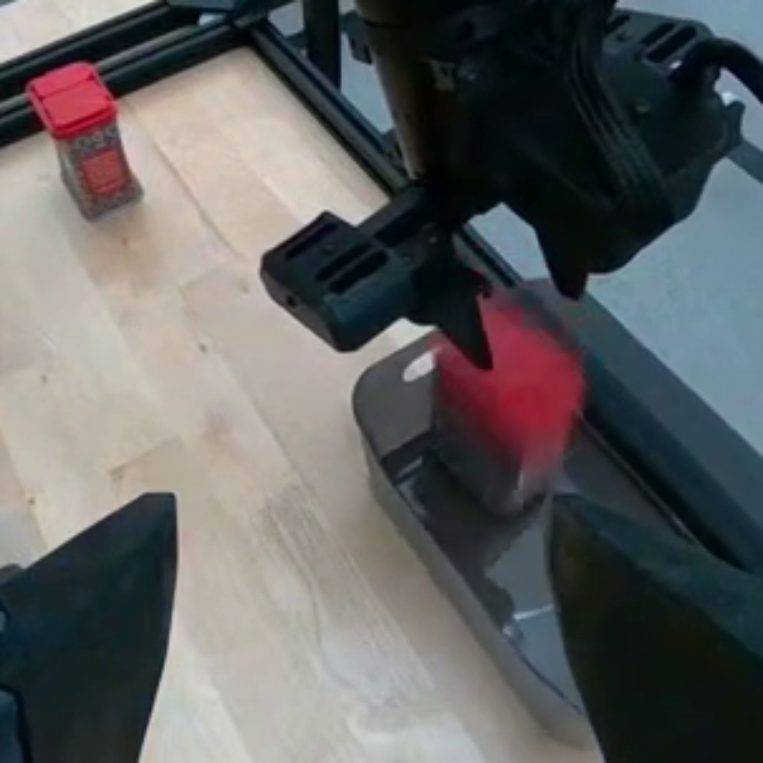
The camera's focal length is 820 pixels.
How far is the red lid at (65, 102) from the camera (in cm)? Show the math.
True size ≈ 4.6 cm
Edges: (38, 116), (102, 85)
Size in the image = √((102 - 38)² + (116 - 85)²) = 71 px
Distance from the camera = focal length · true size / size in the image = 820 · 4.6 / 71 = 53.1 cm
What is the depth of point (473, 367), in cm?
36.8
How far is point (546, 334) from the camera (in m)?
0.400
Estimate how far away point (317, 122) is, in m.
0.620
